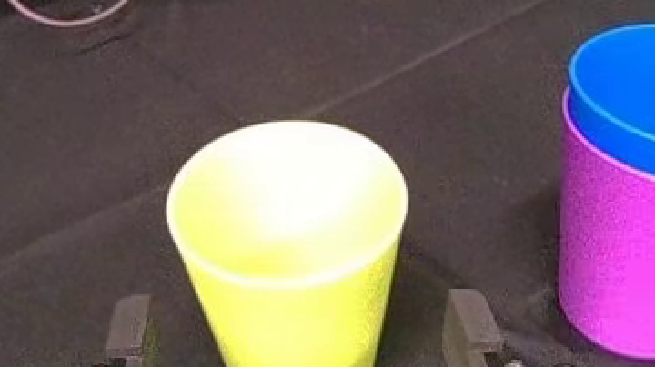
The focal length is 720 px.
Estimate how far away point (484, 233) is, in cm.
28.1
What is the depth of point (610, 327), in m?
0.225
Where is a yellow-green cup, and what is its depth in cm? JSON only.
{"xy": [286, 211], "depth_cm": 22.3}
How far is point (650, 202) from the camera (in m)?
0.187
